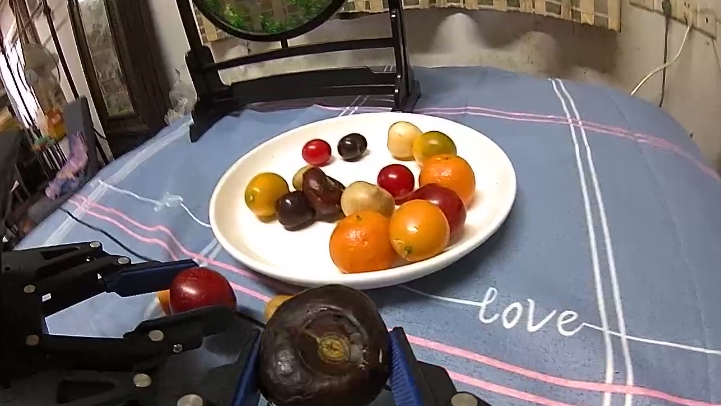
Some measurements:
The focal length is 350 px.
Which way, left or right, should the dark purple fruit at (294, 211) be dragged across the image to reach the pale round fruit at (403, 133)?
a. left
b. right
b

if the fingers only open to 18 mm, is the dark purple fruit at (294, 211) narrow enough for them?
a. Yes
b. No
b

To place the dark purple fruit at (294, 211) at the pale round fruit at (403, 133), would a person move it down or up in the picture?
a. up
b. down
a

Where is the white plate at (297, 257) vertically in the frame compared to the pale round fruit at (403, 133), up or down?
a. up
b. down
b

